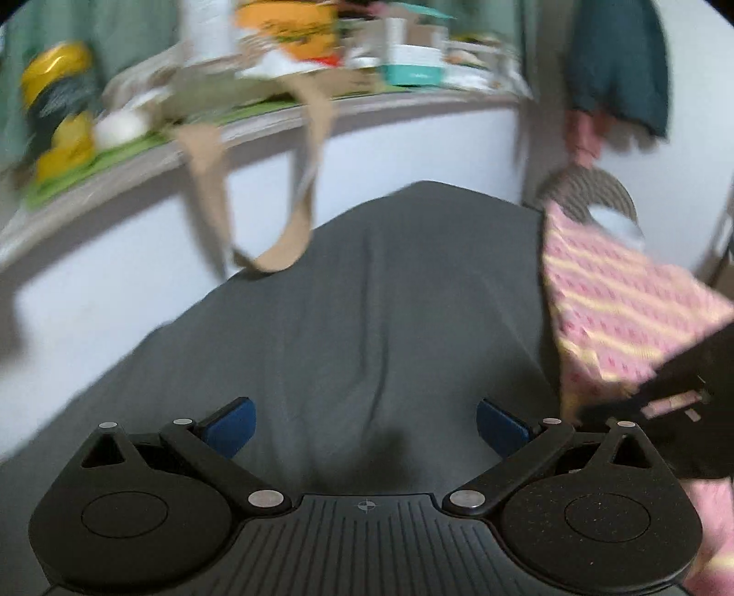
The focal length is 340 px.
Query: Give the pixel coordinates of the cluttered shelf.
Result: (230, 128)
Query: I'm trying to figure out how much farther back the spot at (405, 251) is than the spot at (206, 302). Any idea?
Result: 60 millimeters
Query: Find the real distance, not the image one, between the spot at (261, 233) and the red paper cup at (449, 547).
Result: No red paper cup in view
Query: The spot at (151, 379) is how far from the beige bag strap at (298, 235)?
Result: 189 millimeters
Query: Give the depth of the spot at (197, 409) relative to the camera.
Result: 197 millimeters
